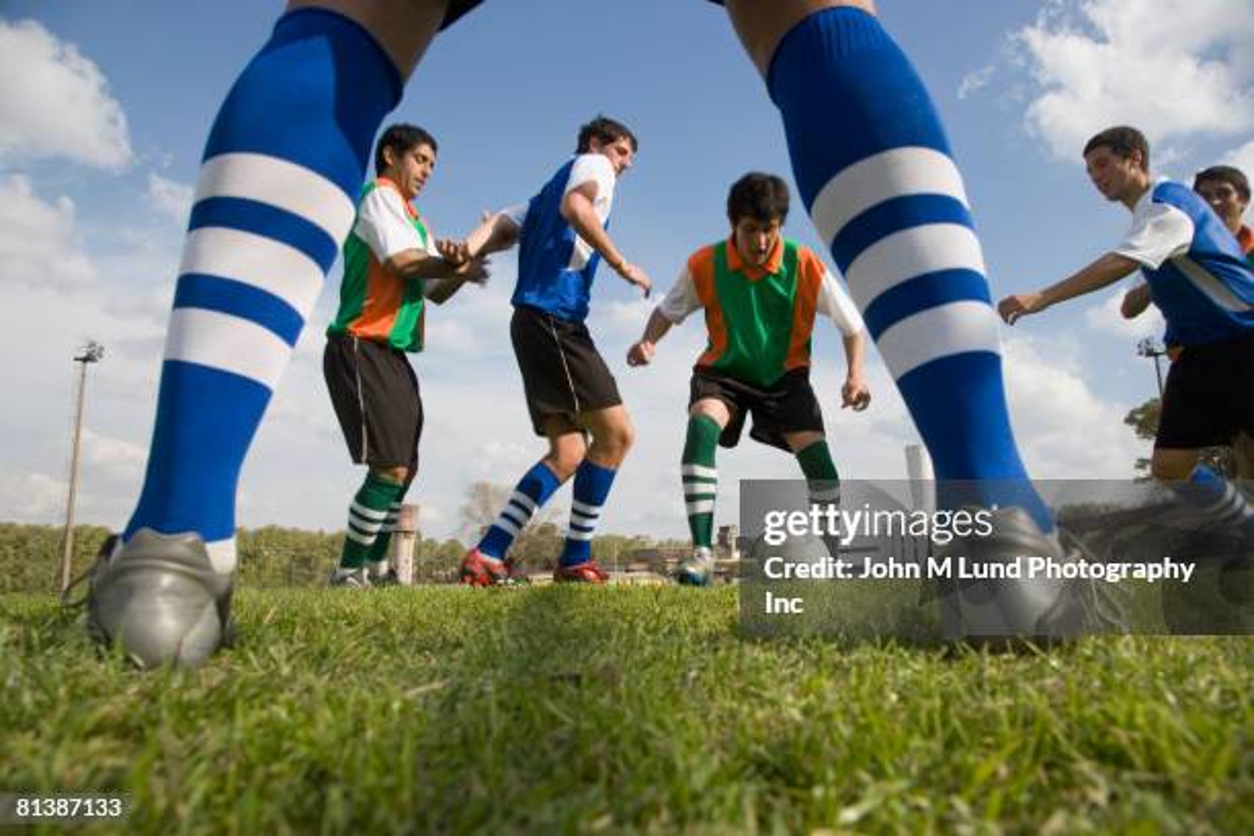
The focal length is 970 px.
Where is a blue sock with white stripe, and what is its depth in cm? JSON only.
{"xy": [257, 257], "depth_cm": 77.1}
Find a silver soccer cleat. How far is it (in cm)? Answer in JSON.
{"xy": [160, 599], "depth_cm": 68.0}
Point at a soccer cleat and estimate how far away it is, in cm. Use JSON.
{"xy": [1015, 593], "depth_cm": 71.4}
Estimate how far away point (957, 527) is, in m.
0.735
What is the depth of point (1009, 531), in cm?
72.2
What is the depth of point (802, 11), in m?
0.839
